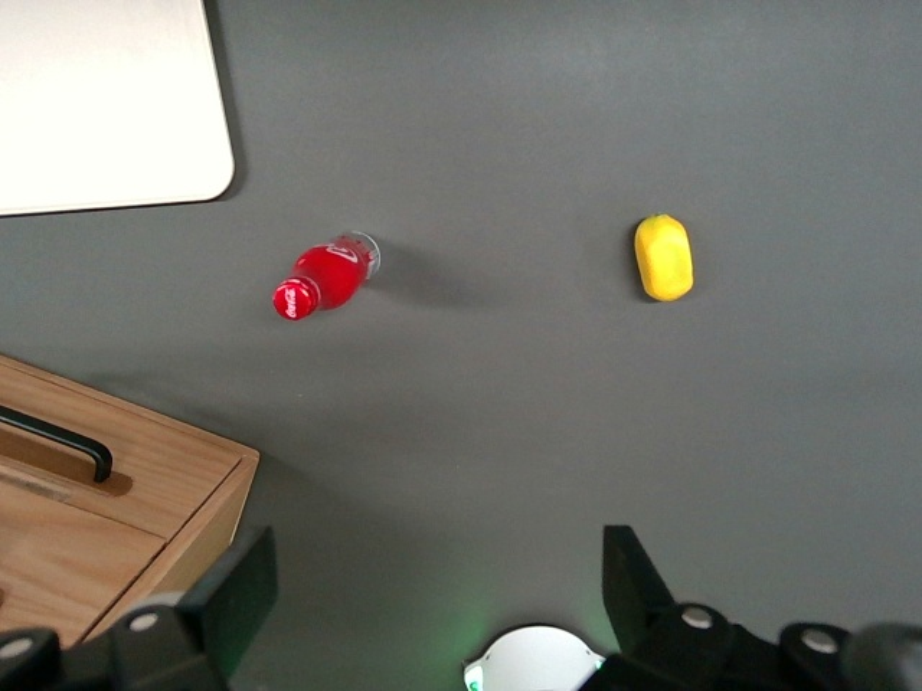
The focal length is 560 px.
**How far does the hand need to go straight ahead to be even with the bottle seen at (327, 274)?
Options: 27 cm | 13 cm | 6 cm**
27 cm

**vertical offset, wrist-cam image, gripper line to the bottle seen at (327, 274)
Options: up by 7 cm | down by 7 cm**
up by 7 cm

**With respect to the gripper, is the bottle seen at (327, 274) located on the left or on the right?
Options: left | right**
left

